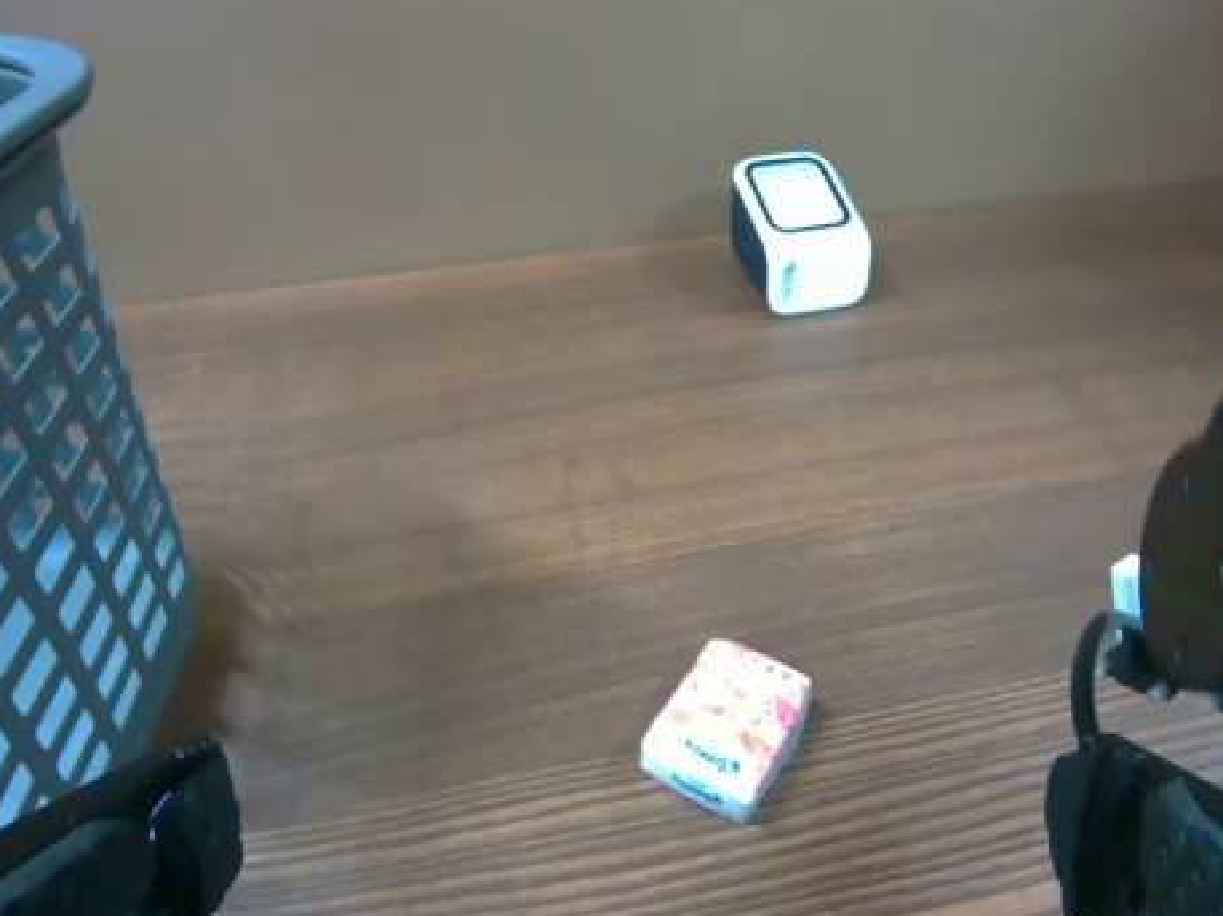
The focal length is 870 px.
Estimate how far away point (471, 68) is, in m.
0.673
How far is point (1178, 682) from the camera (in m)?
0.197
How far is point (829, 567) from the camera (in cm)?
50.4
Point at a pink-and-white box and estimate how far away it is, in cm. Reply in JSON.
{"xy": [722, 735], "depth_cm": 39.7}
